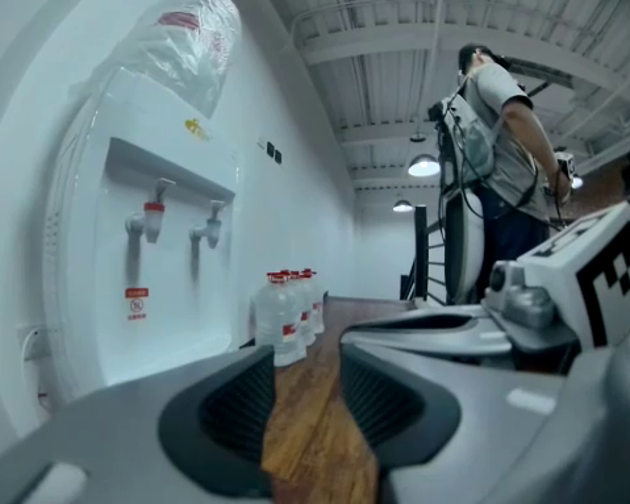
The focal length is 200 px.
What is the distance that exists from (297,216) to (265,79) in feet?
3.817

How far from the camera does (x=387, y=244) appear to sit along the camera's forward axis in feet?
16.886

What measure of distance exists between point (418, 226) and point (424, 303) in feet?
3.224

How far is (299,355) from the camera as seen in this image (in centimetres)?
104.3

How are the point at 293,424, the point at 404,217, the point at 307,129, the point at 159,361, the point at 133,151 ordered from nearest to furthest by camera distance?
the point at 133,151 → the point at 159,361 → the point at 293,424 → the point at 307,129 → the point at 404,217

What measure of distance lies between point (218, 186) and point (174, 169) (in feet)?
0.303

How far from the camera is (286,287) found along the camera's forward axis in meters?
1.077

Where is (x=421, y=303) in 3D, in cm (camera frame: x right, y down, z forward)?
(128.0, 61.2, 221.7)

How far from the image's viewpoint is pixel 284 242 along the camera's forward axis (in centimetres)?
154.4

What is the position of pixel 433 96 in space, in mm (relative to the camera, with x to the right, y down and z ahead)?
(2088, -2611, 2614)

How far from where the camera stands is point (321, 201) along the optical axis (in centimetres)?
252.2

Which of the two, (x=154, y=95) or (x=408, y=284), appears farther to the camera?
(x=408, y=284)

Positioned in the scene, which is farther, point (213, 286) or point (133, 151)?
point (213, 286)

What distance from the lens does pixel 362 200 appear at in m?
5.576

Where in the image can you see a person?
[499, 163]

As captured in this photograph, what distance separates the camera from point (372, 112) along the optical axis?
315.1 centimetres

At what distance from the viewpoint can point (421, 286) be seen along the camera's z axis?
2345 millimetres

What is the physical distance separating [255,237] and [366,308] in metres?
1.654
